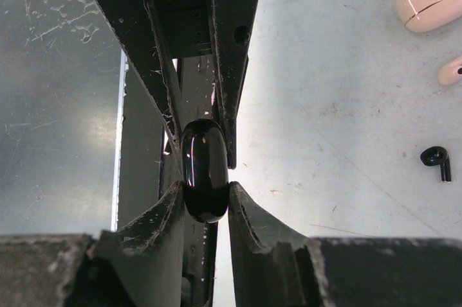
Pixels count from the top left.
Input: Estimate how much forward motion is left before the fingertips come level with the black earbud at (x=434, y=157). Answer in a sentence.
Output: In the gripper's forward direction, the gap from the tips to the black earbud at (x=434, y=157) measures 2.4 inches.
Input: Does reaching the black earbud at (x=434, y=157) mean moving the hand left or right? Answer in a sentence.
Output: To center on the black earbud at (x=434, y=157), the arm must translate right.
